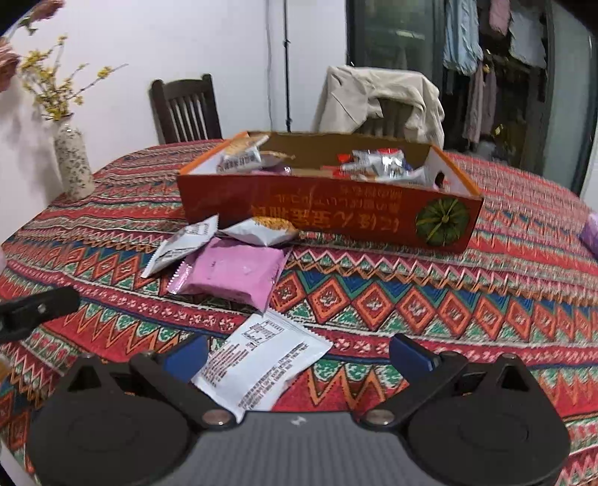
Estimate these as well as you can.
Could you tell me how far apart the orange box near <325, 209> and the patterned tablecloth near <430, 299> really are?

Straight line: 13 cm.

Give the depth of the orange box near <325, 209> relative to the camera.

Close to 27 cm.

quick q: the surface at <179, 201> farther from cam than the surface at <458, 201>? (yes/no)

Yes

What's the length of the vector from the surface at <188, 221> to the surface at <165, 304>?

It's about 13 cm.

